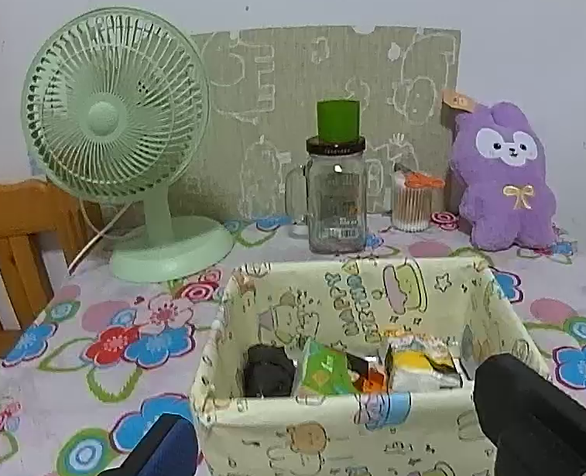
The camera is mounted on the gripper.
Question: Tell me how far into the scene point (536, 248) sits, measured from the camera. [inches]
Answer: 22.6 inches

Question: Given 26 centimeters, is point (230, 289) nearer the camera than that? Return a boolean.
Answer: false

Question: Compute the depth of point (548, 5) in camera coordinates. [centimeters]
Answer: 58.3 centimeters

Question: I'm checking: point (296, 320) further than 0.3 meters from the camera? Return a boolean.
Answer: true

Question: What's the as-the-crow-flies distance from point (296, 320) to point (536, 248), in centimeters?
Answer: 38.1 centimeters

